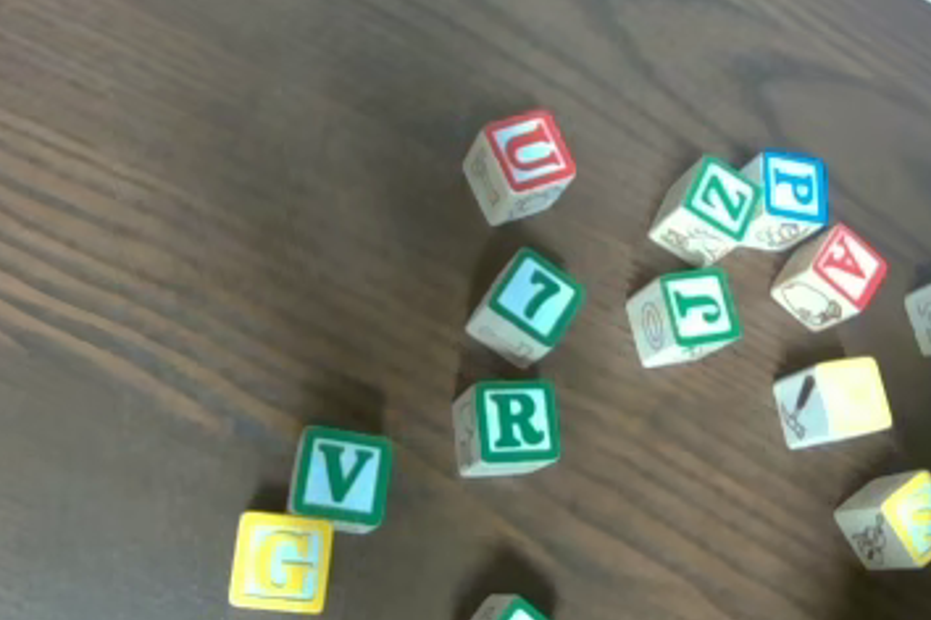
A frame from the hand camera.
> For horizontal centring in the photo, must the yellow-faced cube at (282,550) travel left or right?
right
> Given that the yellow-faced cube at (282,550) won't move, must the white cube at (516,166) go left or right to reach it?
left
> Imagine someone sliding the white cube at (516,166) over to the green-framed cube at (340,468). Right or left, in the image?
left
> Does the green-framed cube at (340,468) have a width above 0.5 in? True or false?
True.
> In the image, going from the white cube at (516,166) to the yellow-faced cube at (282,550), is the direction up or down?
down
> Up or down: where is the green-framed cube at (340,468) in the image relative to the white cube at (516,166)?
down
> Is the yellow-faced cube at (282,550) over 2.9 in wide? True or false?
False.
